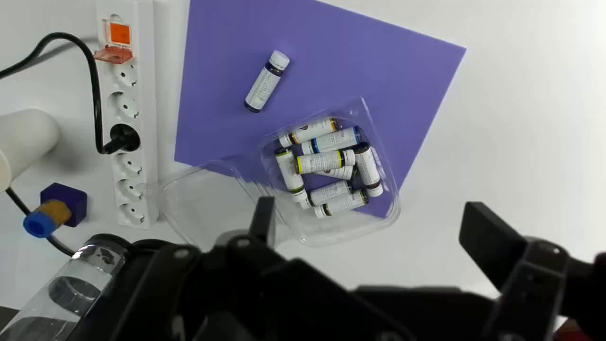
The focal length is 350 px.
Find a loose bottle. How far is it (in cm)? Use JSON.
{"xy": [266, 83], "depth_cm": 42.5}
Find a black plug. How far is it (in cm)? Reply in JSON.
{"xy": [125, 139], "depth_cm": 44.9}
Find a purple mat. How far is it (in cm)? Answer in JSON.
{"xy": [227, 28], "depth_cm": 41.8}
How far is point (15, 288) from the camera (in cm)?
68.3
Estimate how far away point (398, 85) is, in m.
0.439
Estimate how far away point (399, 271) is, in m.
0.591
